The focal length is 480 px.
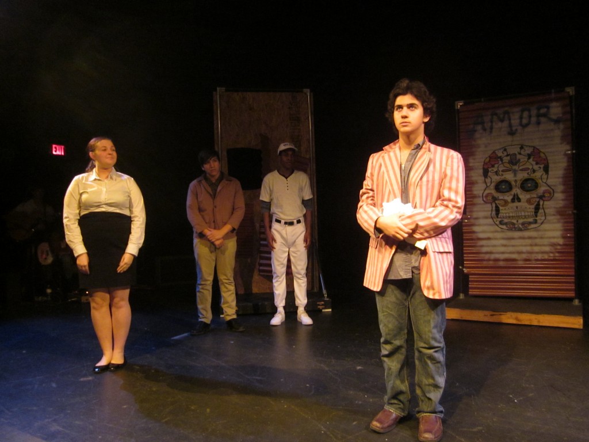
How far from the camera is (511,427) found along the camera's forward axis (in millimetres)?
2344

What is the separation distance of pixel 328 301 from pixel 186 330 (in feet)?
5.12

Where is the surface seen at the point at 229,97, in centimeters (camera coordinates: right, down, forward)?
(-75, -142, 559)

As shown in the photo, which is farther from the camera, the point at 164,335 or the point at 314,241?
the point at 314,241

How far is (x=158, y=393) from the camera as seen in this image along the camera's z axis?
292cm

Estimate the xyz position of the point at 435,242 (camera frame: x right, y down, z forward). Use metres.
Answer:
(0.63, 0.10, 2.18)

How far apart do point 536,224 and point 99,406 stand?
433cm

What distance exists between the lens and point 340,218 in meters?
6.56

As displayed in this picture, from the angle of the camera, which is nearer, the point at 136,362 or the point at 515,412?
the point at 515,412

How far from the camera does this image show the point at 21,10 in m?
5.30

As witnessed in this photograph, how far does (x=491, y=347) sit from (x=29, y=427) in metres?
3.17

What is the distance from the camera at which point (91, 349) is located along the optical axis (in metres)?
4.00

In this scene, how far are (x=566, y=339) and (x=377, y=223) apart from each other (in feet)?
8.82

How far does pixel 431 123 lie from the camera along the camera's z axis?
7.80ft

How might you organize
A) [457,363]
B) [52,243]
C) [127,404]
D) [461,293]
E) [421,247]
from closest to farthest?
[421,247]
[127,404]
[457,363]
[461,293]
[52,243]

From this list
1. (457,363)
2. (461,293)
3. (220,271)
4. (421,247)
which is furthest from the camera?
(461,293)

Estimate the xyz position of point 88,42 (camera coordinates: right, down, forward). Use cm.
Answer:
(-253, -219, 595)

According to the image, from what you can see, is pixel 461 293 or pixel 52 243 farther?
pixel 52 243

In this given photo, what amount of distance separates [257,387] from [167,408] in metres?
0.57

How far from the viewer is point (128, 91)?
6918 mm

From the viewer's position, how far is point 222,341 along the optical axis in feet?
13.5

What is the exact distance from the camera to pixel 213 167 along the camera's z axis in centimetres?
438

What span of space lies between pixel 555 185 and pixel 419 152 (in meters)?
3.29
